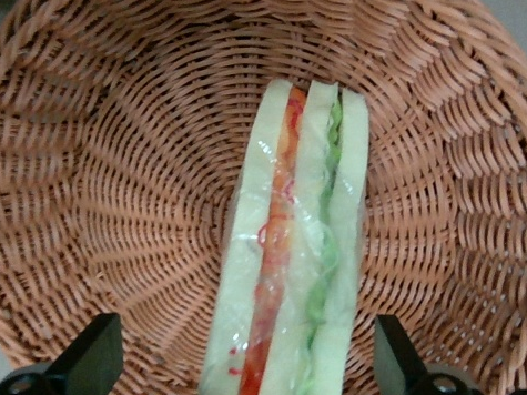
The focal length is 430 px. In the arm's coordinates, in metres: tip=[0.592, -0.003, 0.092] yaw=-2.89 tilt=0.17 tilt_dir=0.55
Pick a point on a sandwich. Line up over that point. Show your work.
Sandwich: pixel (292, 276)
Where the gripper would land: (251, 319)
Offset right in the image ≈ 0.016 m
Offset up in the image ≈ 0.023 m
Image right, in the arm's axes = (cos(yaw), sin(yaw)) = (cos(-2.89), sin(-2.89)) = (-0.969, -0.249)
Image up, in the arm's axes = (-sin(yaw), cos(yaw)) = (0.249, -0.969)
Move = offset right · image right + offset up · image up = 0.016 · (-0.969, -0.249) + 0.023 · (0.249, -0.969) = (-0.010, -0.026) m
Target = tip + move = (0.592, -0.003) + (-0.010, -0.026) = (0.582, -0.029) m
Distance to move = √((-0.010)² + (-0.026)²) = 0.028 m
Lined up before the move (within 0.02 m)? 0.028 ≥ 0.02, so no
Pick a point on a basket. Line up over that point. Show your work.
Basket: pixel (458, 110)
Where the gripper would land: (251, 319)
Offset right in the image ≈ 0.082 m
Offset up in the image ≈ 0.076 m
Image right, in the arm's axes = (cos(yaw), sin(yaw)) = (cos(-2.89), sin(-2.89)) = (-0.969, -0.249)
Image up, in the arm's axes = (-sin(yaw), cos(yaw)) = (0.249, -0.969)
Move = offset right · image right + offset up · image up = 0.082 · (-0.969, -0.249) + 0.076 · (0.249, -0.969) = (-0.061, -0.094) m
Target = tip + move = (0.592, -0.003) + (-0.061, -0.094) = (0.531, -0.097) m
Distance to move = √((-0.061)² + (-0.094)²) = 0.112 m
Lined up before the move (within 0.02 m)? 0.112 ≥ 0.02, so no
